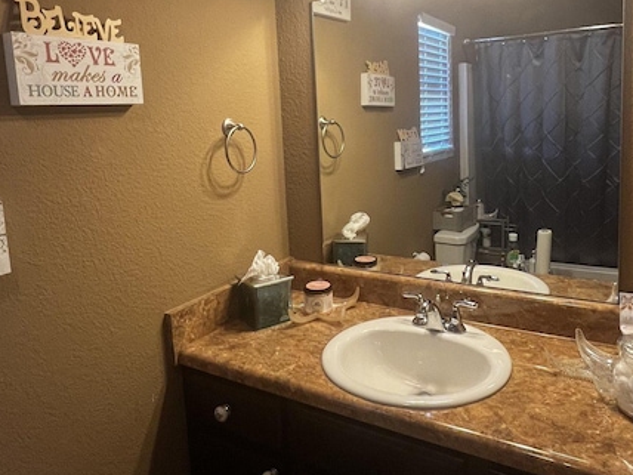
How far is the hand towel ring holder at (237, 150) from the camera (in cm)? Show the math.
Edges: (238, 122), (242, 177)
Real span ≈ 17.7 cm
Span in the image = √((242 − 238)² + (177 − 122)²) = 55 px
Focal length ≈ 480 px
Distance = focal length × real span ÷ span in the image = 480 × 17.7 ÷ 55 = 154.5 cm
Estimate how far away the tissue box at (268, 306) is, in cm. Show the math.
Edges: (238, 303), (291, 303)
Real span ≈ 16.4 cm
Span in the image = 291 − 238 = 53 px
Distance = focal length × real span ÷ span in the image = 480 × 16.4 ÷ 53 = 148.5 cm
